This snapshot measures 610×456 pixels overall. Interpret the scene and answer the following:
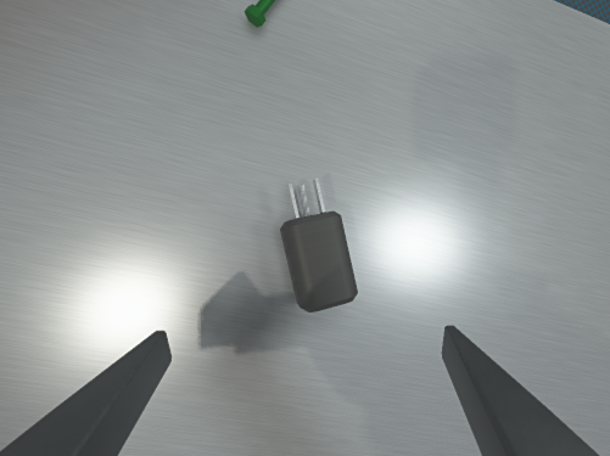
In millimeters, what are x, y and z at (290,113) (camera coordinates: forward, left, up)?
(191, 7, 60)

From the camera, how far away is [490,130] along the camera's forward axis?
20.8cm

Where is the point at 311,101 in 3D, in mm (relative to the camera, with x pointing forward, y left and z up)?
(193, -4, 67)

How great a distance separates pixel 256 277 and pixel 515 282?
0.500 feet

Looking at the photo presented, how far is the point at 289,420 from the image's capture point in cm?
18.7

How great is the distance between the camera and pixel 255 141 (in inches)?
7.41

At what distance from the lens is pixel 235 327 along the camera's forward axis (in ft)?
0.605

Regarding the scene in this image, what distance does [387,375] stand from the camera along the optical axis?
0.640 ft

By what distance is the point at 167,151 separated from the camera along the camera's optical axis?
0.597 feet

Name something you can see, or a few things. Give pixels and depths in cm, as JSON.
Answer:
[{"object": "plug", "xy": [318, 254], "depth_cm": 16.3}]

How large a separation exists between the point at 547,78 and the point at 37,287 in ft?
0.981

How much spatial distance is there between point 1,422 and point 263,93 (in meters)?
0.194

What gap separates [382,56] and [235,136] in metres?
0.093

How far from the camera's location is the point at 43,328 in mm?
172

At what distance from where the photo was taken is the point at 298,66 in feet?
0.632
